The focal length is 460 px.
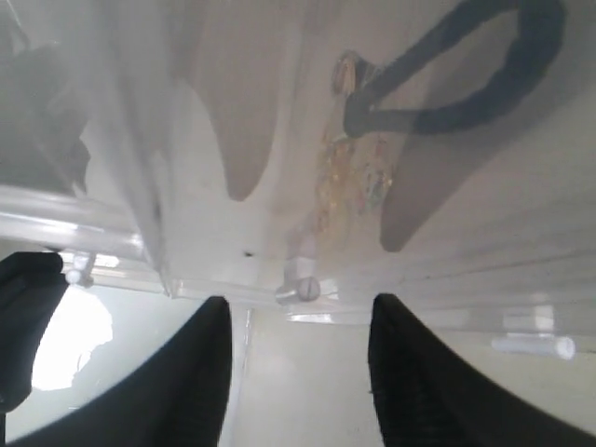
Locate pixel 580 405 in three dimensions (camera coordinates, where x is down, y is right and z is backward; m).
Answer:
(0.070, 0.100, -0.162)

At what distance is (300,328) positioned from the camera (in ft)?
1.839

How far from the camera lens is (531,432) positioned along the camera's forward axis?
0.062 m

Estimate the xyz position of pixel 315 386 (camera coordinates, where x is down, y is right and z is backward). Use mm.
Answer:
(181, 19, -459)

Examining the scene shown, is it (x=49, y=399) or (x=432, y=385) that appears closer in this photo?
(x=432, y=385)

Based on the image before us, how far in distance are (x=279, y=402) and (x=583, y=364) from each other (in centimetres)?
47.5

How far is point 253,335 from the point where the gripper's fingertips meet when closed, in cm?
77.6

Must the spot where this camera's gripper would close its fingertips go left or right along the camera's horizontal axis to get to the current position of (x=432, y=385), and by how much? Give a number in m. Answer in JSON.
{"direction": "right", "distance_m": 0.023}

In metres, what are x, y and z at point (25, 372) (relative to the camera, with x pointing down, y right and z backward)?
(0.076, -0.122, -0.208)

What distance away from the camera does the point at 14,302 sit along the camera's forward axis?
0.178 metres

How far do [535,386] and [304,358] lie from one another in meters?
0.354

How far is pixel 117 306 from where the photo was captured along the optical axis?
776mm

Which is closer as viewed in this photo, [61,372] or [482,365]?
[482,365]

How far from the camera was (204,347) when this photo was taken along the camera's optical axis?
90 millimetres

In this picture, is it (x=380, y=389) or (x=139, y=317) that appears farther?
(x=139, y=317)

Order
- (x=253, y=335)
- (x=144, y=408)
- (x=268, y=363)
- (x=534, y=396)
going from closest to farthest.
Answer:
(x=144, y=408), (x=534, y=396), (x=268, y=363), (x=253, y=335)

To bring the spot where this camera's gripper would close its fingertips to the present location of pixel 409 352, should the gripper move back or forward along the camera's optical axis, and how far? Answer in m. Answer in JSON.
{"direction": "back", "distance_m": 0.032}

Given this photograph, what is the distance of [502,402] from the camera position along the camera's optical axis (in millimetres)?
70

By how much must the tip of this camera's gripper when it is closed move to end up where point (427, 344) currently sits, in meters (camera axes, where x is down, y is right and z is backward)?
(-0.004, 0.026, 0.029)

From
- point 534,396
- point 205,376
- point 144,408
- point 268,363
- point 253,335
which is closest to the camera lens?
point 144,408

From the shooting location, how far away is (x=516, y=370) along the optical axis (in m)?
0.196

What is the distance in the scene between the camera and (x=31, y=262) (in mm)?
180

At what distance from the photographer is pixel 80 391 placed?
734mm

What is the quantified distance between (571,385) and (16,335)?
0.715ft

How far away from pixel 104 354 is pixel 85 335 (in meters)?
0.044

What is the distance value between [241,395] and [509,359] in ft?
2.437

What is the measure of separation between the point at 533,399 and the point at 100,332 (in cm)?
72.2
